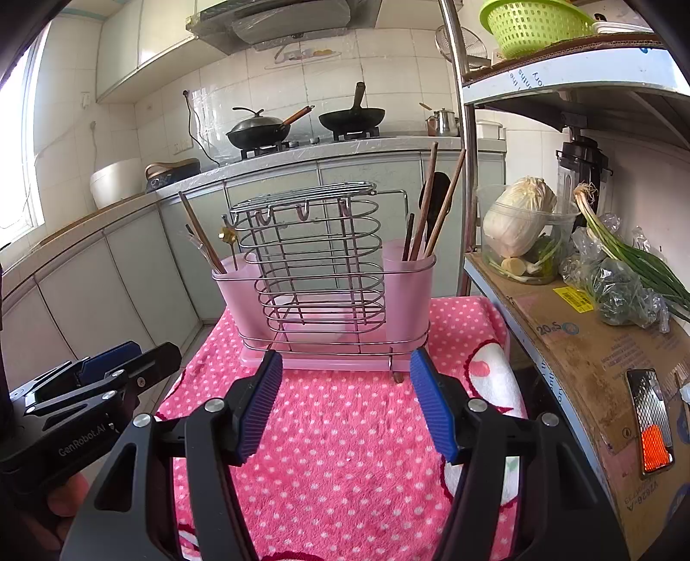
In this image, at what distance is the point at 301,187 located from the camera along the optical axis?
38.69 inches

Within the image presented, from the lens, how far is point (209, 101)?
47.81 inches

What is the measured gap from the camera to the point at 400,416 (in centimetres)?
28.4

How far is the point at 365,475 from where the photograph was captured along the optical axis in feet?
0.740

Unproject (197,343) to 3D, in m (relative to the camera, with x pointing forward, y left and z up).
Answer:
(1.206, 0.776, -0.304)

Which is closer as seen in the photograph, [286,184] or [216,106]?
[286,184]

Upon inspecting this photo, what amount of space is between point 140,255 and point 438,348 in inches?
44.87

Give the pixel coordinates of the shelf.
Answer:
(574, 345)

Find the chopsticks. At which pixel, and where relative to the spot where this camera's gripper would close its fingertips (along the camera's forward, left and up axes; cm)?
[424, 204], offset (9.8, -7.1, 11.0)

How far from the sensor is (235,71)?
3.719 feet

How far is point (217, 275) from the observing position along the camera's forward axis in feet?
1.010

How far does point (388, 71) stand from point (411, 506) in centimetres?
177.4

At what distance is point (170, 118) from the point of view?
4.043 feet

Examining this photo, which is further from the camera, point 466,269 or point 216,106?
point 216,106

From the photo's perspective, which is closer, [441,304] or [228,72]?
[441,304]

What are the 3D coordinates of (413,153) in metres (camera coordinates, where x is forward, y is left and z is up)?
(0.914, -0.259, 0.507)

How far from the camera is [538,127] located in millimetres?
616

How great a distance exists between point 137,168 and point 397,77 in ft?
5.048

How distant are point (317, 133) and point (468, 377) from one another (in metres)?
1.494

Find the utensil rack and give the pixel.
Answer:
(319, 259)
